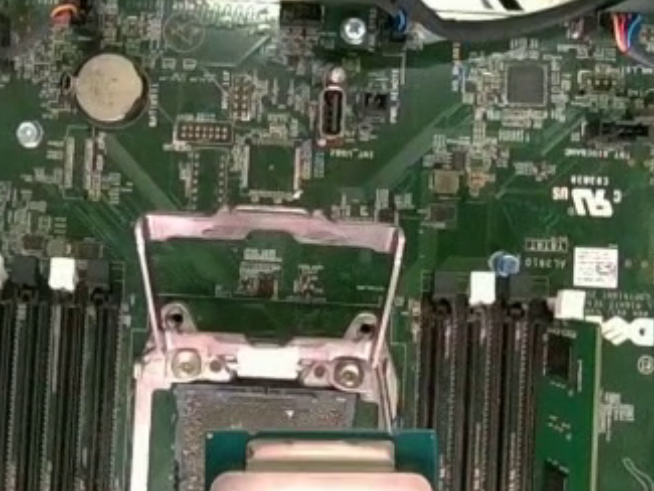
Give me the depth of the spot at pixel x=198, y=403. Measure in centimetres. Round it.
About 23 centimetres from the camera.
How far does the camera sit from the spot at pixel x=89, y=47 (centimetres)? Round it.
Roughly 23 centimetres from the viewpoint.
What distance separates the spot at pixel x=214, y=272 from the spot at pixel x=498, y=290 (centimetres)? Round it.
It comes to 8 centimetres.
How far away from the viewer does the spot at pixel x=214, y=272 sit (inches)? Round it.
Maybe 9 inches.
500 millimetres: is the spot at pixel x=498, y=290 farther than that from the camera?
No.
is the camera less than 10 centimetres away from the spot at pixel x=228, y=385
No.
